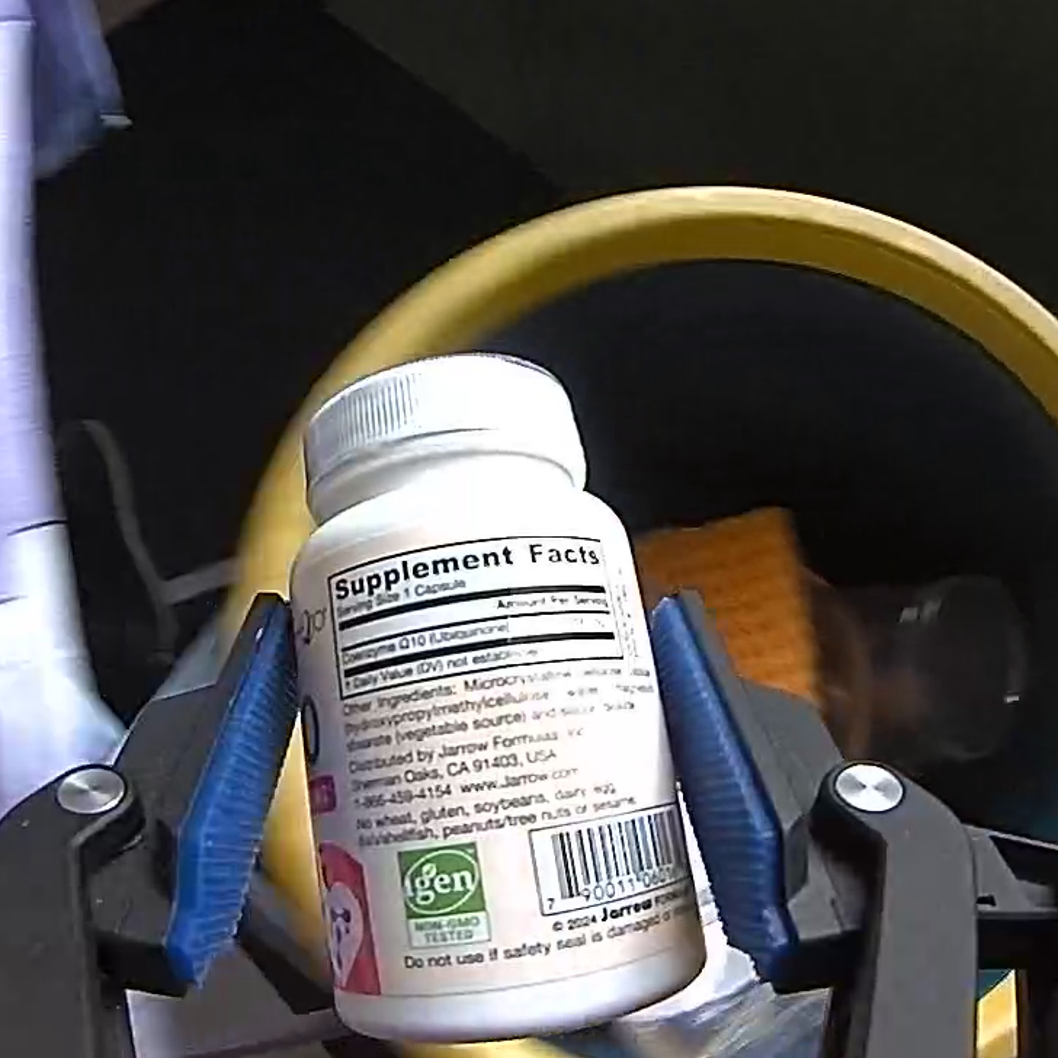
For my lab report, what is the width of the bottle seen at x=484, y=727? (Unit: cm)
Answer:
4.1 cm
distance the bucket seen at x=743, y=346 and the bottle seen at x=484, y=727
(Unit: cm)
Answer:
17.8 cm
